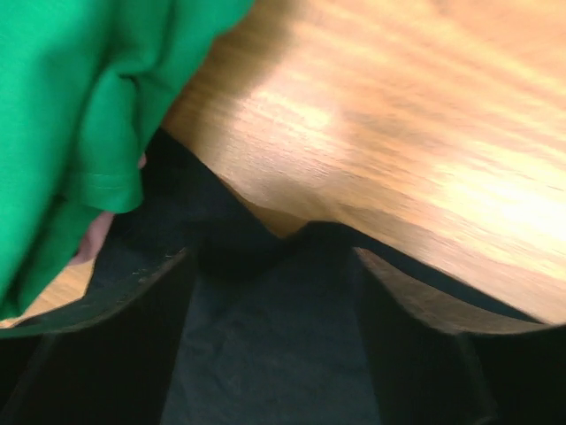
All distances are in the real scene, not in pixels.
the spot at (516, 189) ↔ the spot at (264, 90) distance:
11.5 cm
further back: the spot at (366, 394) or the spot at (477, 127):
the spot at (366, 394)
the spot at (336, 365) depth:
17.9 cm
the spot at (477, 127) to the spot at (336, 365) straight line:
13.0 cm
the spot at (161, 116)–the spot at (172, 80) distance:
1.8 cm
